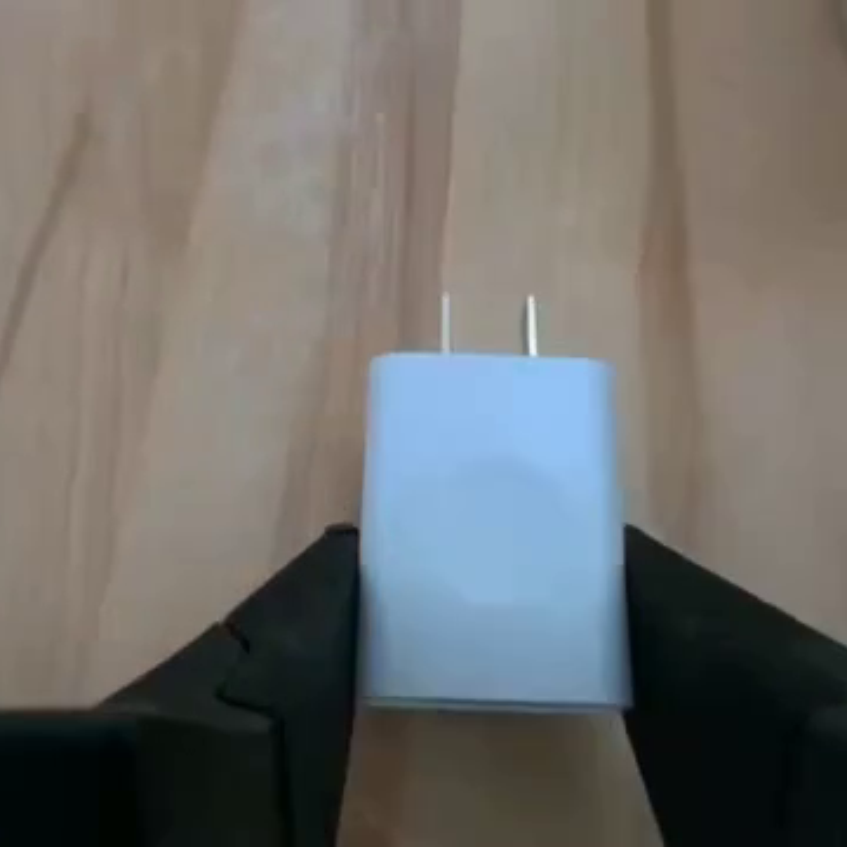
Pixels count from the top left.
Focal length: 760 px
How wide is the small white two-prong adapter from the gripper's point of view in cm?
3.1 centimeters

Where along the depth axis is the small white two-prong adapter, counting from the camera in cm?
9.1 centimeters

